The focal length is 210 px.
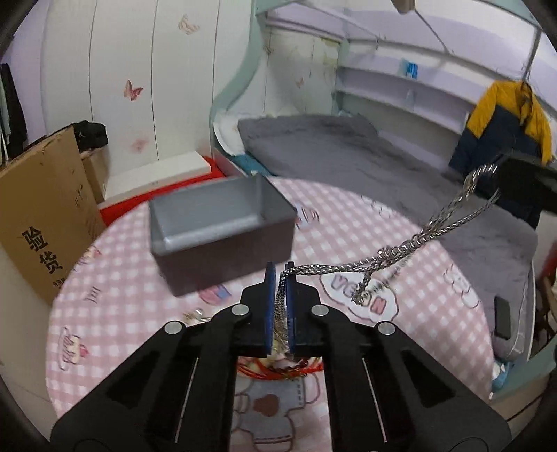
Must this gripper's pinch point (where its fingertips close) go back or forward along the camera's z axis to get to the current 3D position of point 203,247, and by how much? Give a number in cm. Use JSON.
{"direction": "forward", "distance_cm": 4.1}

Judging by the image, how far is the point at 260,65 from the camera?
4.015 feet

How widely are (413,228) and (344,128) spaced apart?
124.7 cm

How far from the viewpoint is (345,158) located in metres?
1.020

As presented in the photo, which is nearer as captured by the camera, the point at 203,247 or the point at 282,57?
the point at 203,247

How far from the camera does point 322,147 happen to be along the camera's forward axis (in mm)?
1106

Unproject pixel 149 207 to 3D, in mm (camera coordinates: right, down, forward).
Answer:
(-138, -7, 197)

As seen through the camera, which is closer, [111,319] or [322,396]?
[322,396]

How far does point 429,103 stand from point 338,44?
37.78 inches

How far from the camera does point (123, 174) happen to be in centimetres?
103.7

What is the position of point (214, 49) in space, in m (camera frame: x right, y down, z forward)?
(-0.406, -1.014, 0.992)

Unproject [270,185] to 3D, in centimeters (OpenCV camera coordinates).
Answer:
(-1.1, -3.4, 25.0)

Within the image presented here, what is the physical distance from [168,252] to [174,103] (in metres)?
1.275

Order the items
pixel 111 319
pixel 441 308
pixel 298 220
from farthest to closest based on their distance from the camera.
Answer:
pixel 298 220 → pixel 441 308 → pixel 111 319

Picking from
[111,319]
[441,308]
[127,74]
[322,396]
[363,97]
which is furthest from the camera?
[363,97]

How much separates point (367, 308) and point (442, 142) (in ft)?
4.864

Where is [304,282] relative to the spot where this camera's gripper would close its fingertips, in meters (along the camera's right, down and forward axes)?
(0.025, 0.038, 0.090)

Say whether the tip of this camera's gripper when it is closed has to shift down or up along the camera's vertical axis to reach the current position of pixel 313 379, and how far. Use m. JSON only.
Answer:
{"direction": "down", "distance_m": 0.102}

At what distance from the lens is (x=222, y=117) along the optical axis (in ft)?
4.132

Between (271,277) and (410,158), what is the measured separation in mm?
1340

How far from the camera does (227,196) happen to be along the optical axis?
263 millimetres

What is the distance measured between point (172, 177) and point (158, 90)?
0.552m

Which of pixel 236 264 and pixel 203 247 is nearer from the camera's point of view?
pixel 203 247

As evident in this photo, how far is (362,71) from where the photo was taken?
1.410 metres

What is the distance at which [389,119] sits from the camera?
1.432 meters

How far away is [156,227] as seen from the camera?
202 mm

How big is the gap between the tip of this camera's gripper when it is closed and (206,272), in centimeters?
9.4
